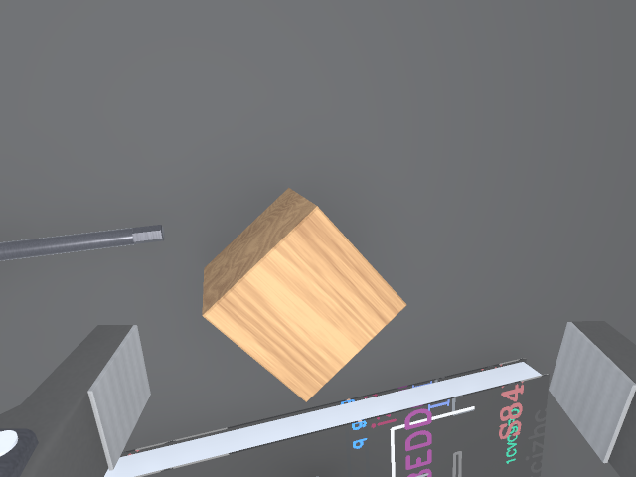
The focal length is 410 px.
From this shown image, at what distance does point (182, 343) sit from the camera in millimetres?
171

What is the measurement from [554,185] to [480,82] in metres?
0.066

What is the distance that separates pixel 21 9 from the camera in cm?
13.1

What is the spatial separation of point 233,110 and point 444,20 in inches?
3.72

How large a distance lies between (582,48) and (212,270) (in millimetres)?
192

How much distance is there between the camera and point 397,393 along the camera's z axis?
20.3 centimetres

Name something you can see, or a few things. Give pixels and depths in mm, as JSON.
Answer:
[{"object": "block", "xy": [297, 294], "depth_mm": 127}]

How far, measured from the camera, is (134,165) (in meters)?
0.150

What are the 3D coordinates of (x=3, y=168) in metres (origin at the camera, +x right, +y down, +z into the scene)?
(-0.108, -0.024, 0.140)

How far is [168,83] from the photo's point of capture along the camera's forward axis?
5.77 inches

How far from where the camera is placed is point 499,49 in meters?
0.175

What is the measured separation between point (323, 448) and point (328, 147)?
0.132 m

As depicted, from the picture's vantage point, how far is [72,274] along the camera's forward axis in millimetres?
154

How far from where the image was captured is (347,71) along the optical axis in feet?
0.529

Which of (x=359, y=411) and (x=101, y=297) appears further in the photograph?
(x=359, y=411)

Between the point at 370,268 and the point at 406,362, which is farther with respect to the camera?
the point at 406,362

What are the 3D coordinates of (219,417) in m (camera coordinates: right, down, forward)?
(-0.045, 0.081, 0.184)

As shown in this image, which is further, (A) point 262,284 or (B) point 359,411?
(B) point 359,411
